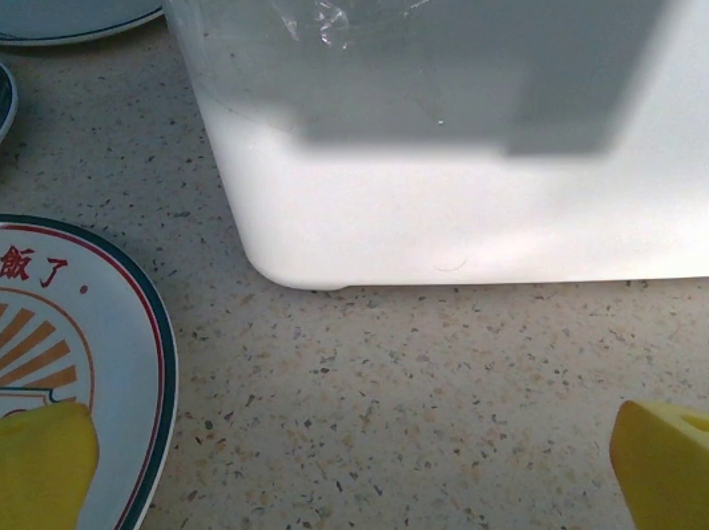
[request] Aligning with the plastic bin at pixel (476,205). Lateral correction? Vertical correction, in mm? Roughly is fine. Reply in plain English.
[reply] The alignment correction needed for the plastic bin at pixel (476,205) in the end effector's frame is 40 mm right and 7 mm up.
[request] How much more forward travel do the fingers need to be level with the plastic bin at pixel (476,205), in mm? Roughly is fine. Reply in plain English.
[reply] Along where the gripper points, the separation between its tips and the plastic bin at pixel (476,205) is 86 mm.
